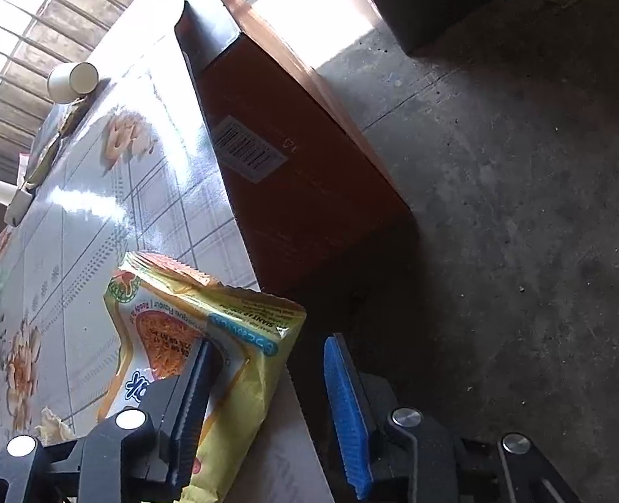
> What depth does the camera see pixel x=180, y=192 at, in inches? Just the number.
6.5
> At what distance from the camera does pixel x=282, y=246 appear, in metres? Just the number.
0.582
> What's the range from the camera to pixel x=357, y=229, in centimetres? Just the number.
61.3
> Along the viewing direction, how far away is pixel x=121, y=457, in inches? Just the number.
2.4
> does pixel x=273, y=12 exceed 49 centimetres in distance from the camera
Yes.
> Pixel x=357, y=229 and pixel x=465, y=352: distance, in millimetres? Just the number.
259
